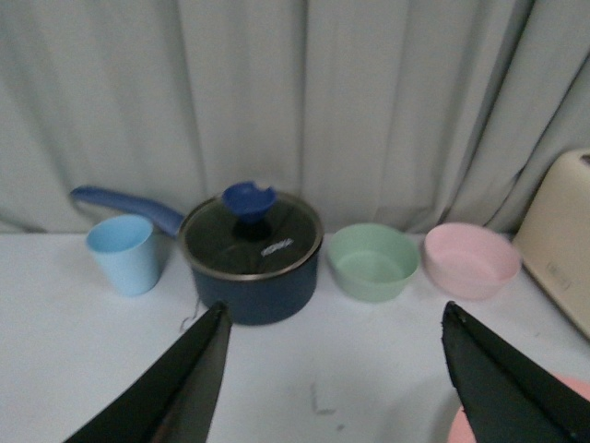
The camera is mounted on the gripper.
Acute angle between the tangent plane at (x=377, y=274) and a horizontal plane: 10 degrees
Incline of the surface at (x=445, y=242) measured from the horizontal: 63 degrees
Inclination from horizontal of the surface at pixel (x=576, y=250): 88 degrees
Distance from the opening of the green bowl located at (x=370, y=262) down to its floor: 46 mm
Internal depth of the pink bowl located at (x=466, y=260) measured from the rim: 44 mm
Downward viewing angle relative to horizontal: 36 degrees
